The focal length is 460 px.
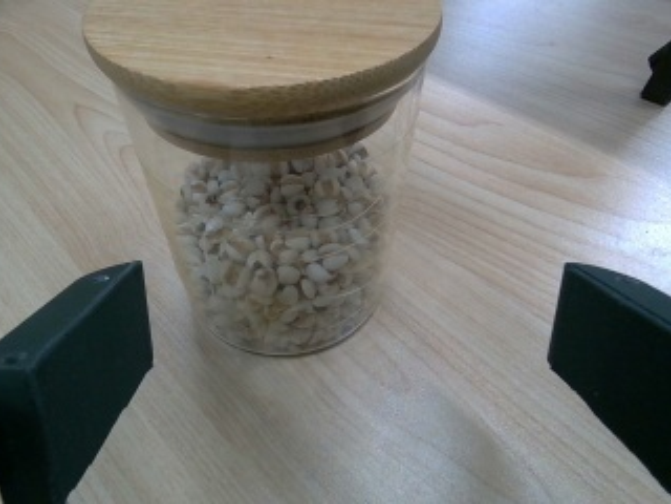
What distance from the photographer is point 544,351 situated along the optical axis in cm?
15.0

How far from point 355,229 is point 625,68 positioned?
273 mm

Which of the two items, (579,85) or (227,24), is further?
(579,85)

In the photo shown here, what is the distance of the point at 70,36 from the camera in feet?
1.018

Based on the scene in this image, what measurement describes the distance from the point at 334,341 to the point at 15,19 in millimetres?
353

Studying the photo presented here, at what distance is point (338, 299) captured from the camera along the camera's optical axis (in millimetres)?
132

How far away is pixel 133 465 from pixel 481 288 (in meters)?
0.127

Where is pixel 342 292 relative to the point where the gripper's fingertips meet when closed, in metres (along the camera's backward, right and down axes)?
(-0.018, -0.001, 0.005)

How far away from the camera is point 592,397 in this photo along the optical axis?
3.51 inches

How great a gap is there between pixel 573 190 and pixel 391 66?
0.530ft

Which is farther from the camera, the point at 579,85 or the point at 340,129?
the point at 579,85

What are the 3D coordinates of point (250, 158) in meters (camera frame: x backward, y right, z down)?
(-0.088, -0.016, -0.018)

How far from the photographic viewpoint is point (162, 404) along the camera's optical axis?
0.135 m

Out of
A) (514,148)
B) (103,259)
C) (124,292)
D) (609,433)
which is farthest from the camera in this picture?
(514,148)

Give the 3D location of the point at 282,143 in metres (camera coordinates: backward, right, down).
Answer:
(-0.084, -0.010, -0.020)

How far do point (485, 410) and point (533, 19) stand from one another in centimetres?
32.2

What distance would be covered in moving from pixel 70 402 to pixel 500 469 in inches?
4.33

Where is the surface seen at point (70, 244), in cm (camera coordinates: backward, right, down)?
(-18.0, -10.8, -0.3)

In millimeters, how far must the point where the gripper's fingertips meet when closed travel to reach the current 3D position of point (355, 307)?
31

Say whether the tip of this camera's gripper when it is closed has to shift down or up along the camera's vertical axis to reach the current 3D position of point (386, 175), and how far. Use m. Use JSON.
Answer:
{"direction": "up", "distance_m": 0.025}

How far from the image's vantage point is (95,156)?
223 mm

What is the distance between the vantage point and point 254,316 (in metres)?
0.130

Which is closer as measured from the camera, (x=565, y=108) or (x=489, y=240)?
(x=489, y=240)

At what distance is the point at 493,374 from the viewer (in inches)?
5.70

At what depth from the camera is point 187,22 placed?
0.088 metres

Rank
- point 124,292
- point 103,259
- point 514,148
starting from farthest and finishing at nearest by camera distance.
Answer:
point 514,148 → point 103,259 → point 124,292

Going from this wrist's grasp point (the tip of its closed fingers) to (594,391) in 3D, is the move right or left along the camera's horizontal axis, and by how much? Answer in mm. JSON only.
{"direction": "right", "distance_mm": 46}
